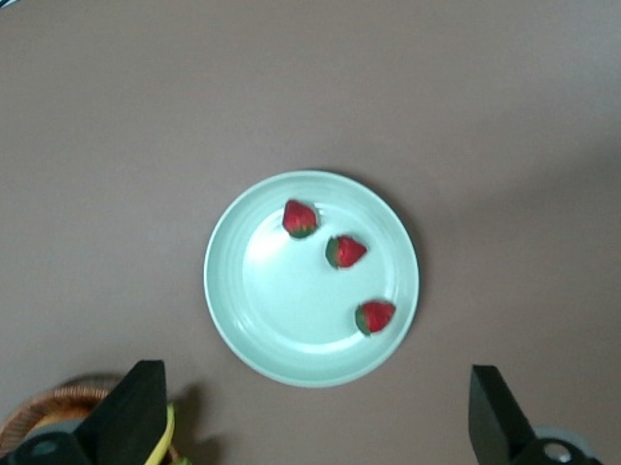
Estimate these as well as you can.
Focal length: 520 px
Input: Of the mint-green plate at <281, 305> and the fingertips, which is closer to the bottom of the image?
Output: The fingertips.
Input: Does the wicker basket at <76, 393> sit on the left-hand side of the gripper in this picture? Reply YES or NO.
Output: YES.
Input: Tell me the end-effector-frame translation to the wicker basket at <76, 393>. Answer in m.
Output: Left by 0.255 meters; down by 0.153 meters; forward by 0.315 meters.
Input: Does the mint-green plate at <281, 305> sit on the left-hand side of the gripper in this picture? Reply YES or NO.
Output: YES.
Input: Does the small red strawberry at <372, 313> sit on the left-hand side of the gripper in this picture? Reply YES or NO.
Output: NO.
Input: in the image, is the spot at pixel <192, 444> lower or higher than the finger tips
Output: Lower.
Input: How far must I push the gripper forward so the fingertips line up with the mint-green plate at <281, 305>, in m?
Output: 0.325 meters.
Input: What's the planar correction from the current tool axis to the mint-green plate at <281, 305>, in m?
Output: Left by 0.057 meters; down by 0.069 meters.
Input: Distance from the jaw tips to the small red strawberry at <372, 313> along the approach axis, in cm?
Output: 29.8 centimeters.
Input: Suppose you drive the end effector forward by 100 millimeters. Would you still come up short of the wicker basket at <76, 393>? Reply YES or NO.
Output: YES.
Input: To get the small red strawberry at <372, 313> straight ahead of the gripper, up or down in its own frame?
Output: Down.
